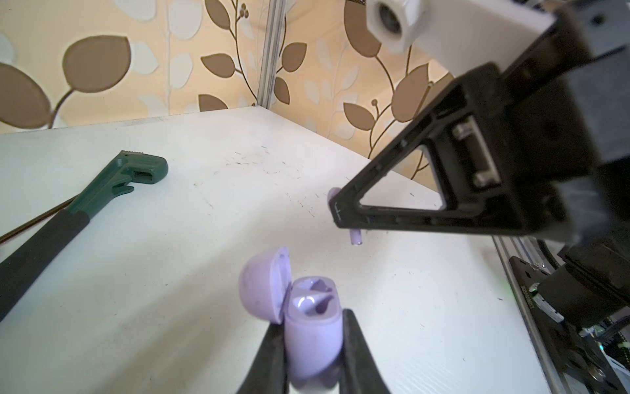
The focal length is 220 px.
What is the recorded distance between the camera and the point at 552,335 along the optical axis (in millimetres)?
276

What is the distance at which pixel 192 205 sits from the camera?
28.7 cm

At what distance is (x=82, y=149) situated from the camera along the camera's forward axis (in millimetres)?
313

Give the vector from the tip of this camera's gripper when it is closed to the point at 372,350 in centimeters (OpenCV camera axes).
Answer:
(5.6, 8.6, 11.5)

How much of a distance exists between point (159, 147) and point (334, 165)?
0.341 m

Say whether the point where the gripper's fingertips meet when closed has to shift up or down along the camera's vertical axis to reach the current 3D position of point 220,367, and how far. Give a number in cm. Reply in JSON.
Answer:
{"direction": "down", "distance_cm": 7.0}

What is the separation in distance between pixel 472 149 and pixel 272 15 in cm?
73.7

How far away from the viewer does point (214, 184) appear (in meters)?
0.334

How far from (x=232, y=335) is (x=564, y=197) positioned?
0.217 m

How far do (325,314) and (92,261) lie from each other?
0.793 ft

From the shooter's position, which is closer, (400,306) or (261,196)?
(400,306)

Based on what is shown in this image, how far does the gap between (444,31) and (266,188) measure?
0.300 meters

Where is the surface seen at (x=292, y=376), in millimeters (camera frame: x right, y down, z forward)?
(-7, 55, 72)

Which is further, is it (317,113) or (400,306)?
(317,113)

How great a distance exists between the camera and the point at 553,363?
0.253 m

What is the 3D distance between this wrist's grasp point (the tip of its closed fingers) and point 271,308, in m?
0.029

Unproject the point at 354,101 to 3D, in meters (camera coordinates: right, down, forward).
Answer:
(0.118, -0.259, 0.646)

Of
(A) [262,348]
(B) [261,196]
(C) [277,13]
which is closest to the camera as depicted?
(A) [262,348]

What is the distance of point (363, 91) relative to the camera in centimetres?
62.6

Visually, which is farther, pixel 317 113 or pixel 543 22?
pixel 317 113

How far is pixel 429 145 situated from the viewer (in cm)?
10.7

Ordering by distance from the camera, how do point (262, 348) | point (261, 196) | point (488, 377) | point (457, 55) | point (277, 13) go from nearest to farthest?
point (262, 348)
point (457, 55)
point (488, 377)
point (261, 196)
point (277, 13)

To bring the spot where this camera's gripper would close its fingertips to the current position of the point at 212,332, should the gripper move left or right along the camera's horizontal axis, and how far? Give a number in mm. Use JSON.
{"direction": "left", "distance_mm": 84}

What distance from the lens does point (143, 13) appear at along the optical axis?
1.286ft

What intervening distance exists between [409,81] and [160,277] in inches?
25.09

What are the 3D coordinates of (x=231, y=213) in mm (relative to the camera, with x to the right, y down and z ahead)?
(-112, 22, 296)

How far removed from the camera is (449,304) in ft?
0.921
